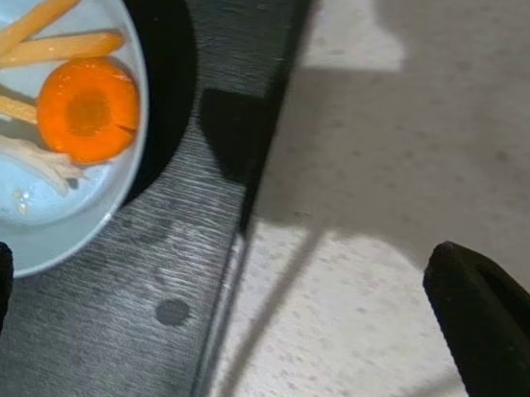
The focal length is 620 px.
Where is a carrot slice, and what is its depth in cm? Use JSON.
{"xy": [88, 93], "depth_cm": 21.8}
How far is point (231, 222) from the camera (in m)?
0.24
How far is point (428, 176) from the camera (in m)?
0.23
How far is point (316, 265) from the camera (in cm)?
24.3
